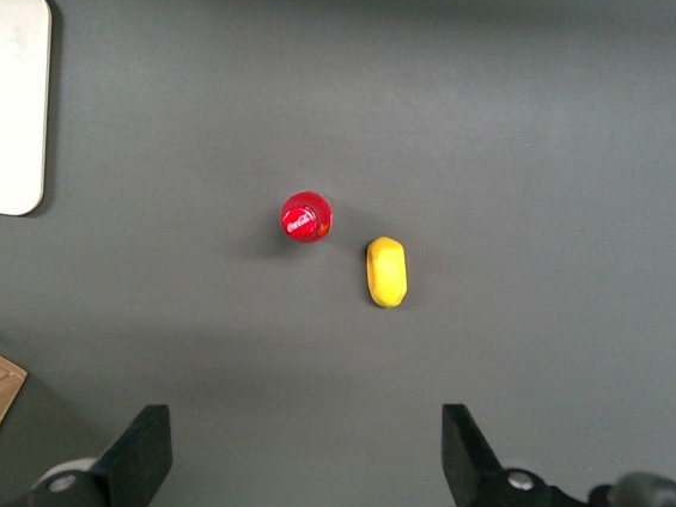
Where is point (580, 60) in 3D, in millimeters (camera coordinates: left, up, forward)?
(-286, 228, 544)

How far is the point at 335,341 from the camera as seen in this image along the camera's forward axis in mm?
579

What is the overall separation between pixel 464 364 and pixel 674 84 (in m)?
0.42

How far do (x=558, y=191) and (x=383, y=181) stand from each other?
21.2 cm

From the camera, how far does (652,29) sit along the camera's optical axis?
1.773ft

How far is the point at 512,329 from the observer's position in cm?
58.0

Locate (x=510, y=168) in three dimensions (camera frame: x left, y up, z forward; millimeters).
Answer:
(-207, 103, 557)

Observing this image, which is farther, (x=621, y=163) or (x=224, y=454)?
(x=224, y=454)

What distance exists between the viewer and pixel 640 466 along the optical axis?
1.975ft

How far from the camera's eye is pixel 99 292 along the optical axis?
57.0 centimetres

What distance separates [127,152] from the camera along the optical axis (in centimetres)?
55.1

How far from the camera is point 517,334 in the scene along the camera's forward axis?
58.0 cm

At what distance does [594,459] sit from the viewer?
1.969 ft

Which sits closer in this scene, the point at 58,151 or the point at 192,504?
the point at 58,151

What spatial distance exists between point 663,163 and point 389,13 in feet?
1.23

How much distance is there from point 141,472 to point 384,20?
0.54m

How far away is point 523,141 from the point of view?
55.4 cm

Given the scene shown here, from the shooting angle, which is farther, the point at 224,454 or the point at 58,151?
the point at 224,454

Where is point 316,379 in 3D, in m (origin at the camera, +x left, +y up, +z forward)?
(0.028, -0.160, 0.585)

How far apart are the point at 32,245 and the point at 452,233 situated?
52.0 cm

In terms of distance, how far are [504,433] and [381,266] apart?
28.4 centimetres
